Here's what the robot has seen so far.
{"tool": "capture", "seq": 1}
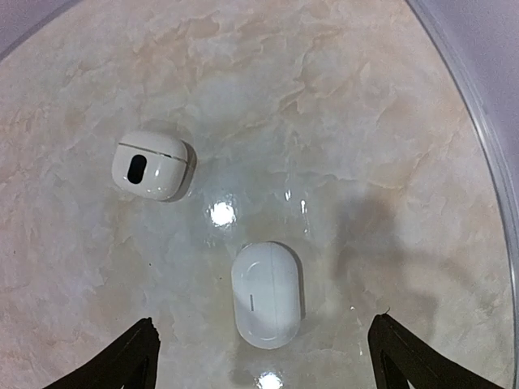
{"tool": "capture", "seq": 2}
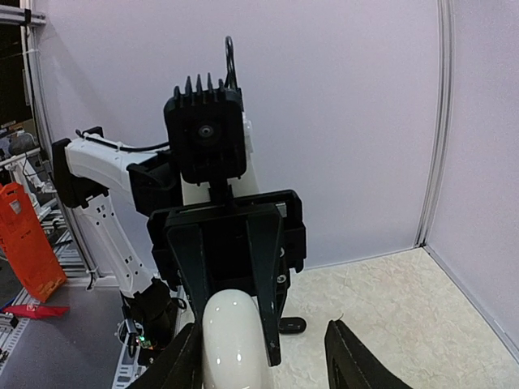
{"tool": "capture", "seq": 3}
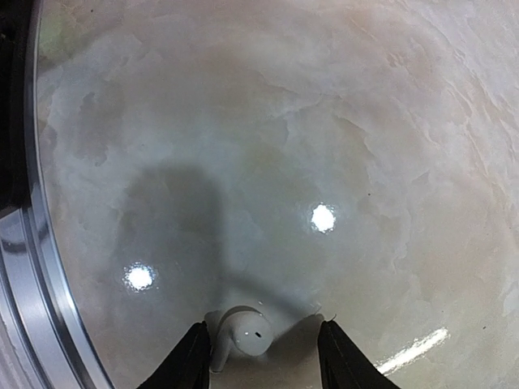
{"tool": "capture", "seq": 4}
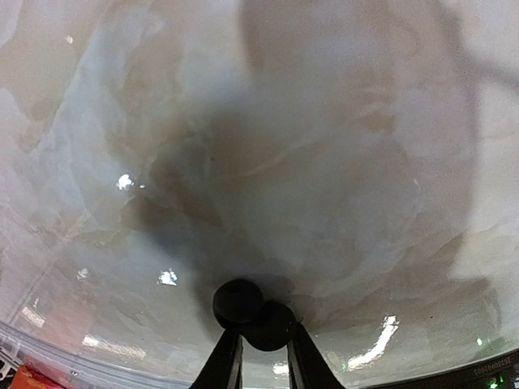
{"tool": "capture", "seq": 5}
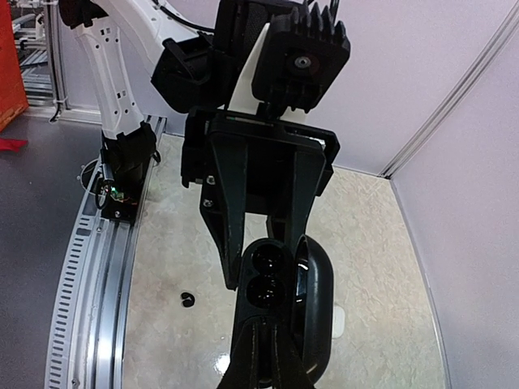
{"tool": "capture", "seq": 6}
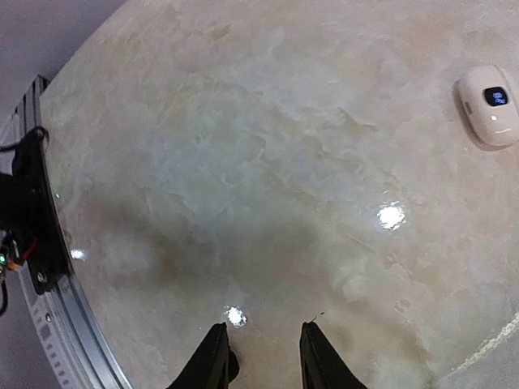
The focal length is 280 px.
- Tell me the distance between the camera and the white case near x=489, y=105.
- about 4.6 inches
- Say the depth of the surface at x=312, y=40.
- about 7.0 inches
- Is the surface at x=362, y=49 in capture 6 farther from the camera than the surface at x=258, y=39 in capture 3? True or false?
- true
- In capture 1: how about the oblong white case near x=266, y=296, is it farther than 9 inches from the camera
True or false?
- false
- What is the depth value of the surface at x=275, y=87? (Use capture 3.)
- about 4.2 inches
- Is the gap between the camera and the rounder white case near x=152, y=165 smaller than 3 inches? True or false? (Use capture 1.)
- false
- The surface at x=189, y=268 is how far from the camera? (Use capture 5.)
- about 18.7 inches
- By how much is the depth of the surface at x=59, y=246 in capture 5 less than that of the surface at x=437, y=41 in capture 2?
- 5.5 inches
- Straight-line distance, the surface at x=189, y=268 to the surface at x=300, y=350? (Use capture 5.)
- about 16.5 inches
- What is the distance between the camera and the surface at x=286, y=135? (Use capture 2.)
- about 24.3 inches
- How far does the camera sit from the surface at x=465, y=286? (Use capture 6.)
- about 5.0 inches
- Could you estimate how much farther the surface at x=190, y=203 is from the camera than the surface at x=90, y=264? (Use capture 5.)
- about 5.8 inches
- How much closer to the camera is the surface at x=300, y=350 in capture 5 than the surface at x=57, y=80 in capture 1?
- 4.8 inches
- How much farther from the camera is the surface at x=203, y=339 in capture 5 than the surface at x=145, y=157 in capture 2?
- 4.0 inches
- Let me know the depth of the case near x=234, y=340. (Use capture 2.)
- about 3.3 inches
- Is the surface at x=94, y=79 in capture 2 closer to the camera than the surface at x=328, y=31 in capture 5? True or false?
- false
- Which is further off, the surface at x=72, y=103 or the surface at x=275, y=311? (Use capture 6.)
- the surface at x=72, y=103
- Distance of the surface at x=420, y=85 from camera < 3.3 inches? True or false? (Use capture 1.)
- false
